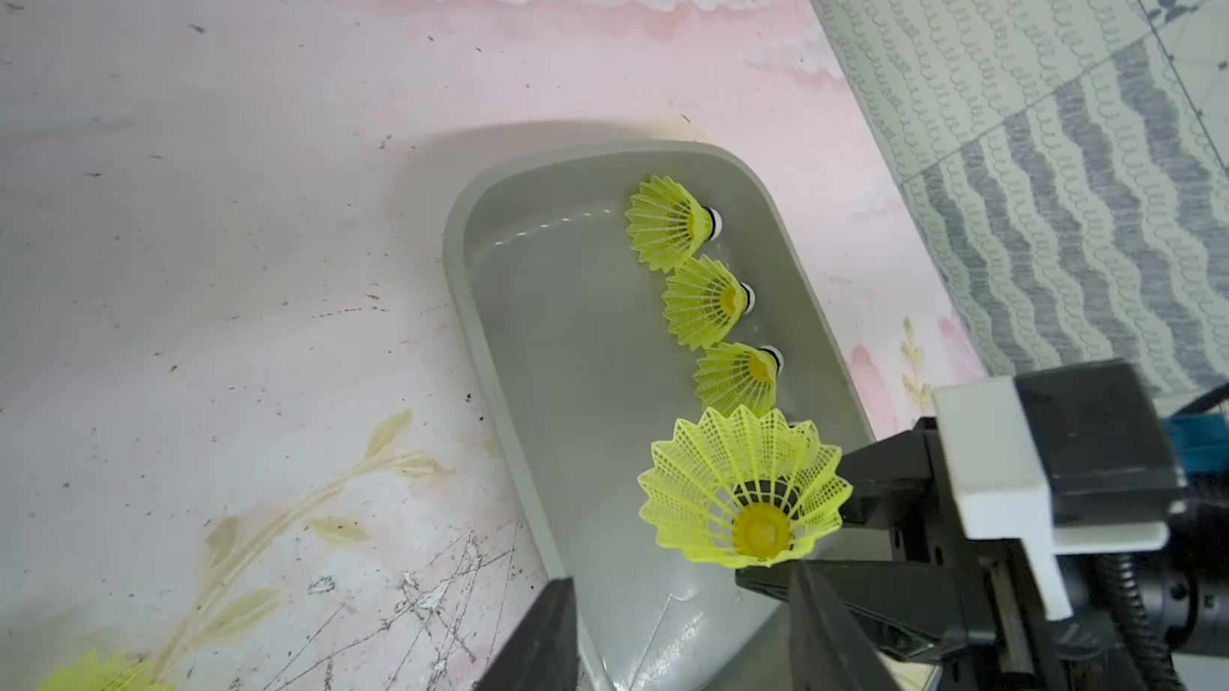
I'm curious how wide the neon-yellow plastic shuttlecock @ (x=743, y=486) is. Round it.
Approximately 0.07 m

Can you tell how far the neon-yellow plastic shuttlecock @ (x=743, y=486) is from the camera? Round it.
Approximately 0.19 m

